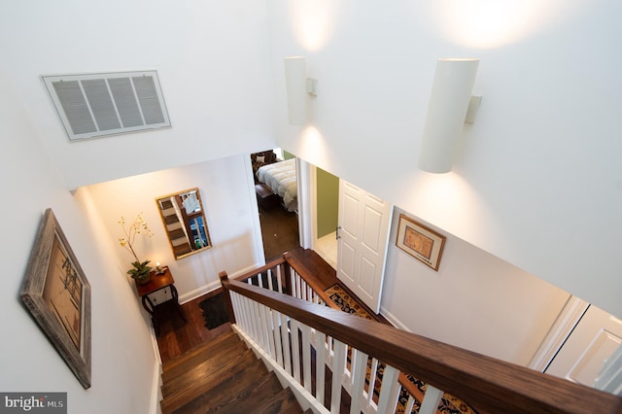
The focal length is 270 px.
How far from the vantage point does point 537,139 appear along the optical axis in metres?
1.01

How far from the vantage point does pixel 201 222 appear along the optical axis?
12.0 feet

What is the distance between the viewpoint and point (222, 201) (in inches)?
147

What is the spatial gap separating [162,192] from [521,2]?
3500 mm

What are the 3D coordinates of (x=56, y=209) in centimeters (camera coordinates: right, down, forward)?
(-142, 1, 153)

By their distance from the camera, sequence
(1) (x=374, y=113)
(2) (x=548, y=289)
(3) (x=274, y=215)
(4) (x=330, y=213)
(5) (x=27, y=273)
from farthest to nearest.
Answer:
(3) (x=274, y=215) → (4) (x=330, y=213) → (2) (x=548, y=289) → (1) (x=374, y=113) → (5) (x=27, y=273)

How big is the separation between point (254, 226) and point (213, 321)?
1.41 meters

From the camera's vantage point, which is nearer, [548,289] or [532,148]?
[532,148]

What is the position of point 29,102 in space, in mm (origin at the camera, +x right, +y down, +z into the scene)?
(-1792, -665, 1733)

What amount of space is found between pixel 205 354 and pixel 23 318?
7.24 feet

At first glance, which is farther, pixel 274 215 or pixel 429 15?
pixel 274 215

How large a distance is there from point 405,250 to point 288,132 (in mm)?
1789

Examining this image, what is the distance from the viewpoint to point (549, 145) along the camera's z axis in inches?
38.9

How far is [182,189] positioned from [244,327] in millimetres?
1839

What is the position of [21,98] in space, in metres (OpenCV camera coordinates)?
(-1.80, -0.67, 1.69)

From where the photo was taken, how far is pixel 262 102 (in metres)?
2.48

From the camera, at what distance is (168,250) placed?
3.60m

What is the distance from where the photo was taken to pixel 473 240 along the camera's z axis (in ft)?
4.41

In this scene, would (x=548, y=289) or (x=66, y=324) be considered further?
(x=548, y=289)

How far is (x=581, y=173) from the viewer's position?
941 mm

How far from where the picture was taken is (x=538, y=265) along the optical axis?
113 centimetres

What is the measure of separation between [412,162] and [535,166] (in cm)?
53

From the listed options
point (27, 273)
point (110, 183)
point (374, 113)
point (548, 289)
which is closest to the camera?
point (27, 273)
